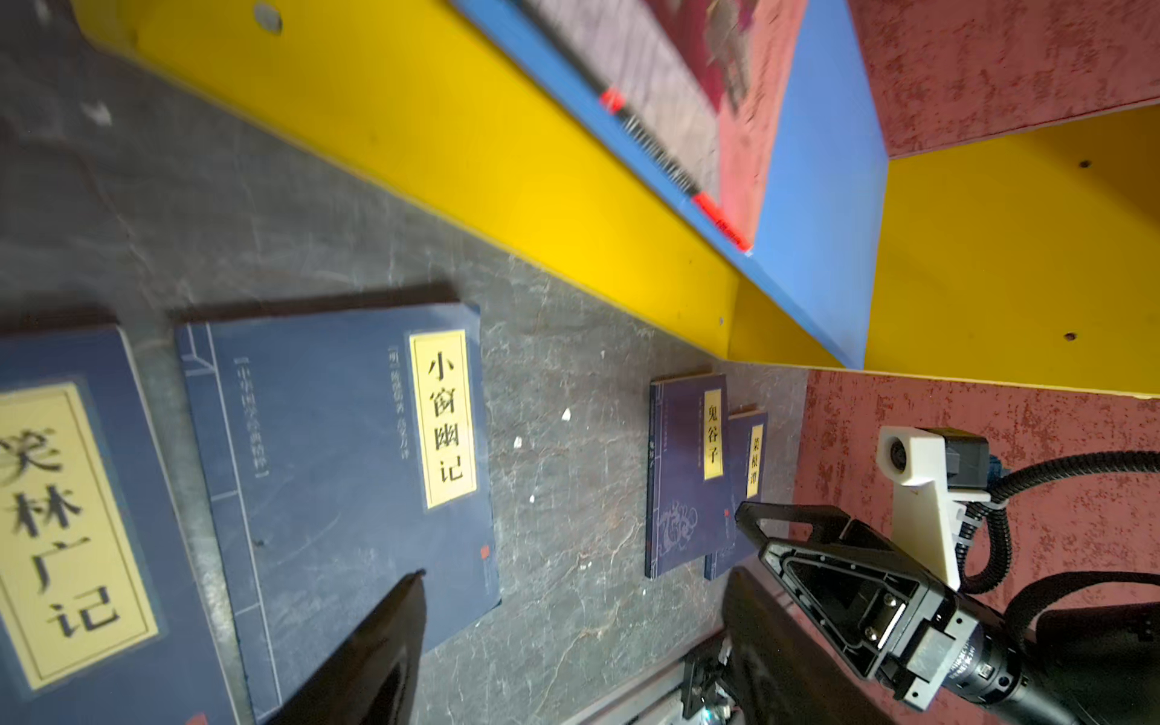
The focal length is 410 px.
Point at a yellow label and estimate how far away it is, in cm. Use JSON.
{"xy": [437, 348], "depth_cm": 22.5}
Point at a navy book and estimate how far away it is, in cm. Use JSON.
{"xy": [336, 403], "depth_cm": 19.6}
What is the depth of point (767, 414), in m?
0.575
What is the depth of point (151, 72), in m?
0.153
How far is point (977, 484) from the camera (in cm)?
24.3
